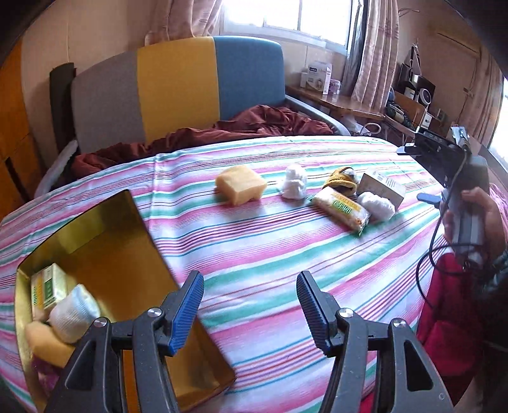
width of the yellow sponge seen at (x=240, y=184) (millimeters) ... 69
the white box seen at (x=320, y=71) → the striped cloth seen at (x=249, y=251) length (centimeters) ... 132.7
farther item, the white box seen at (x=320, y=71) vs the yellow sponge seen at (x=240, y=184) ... white box
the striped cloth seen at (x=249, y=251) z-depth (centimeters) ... 25.0
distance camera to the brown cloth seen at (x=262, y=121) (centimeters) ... 59.3
